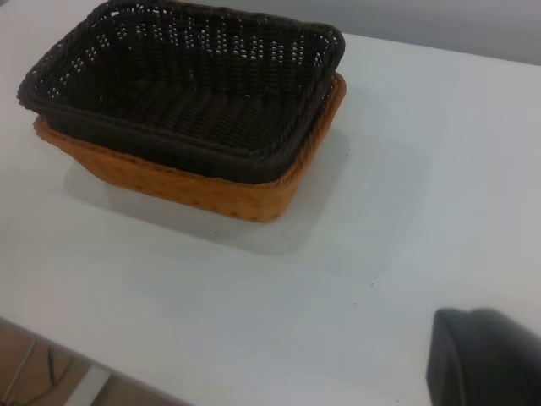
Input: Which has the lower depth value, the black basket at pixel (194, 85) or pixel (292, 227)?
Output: pixel (292, 227)
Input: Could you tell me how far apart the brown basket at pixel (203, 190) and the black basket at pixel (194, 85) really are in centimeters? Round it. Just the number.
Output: 22
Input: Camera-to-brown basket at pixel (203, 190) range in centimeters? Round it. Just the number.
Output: 50
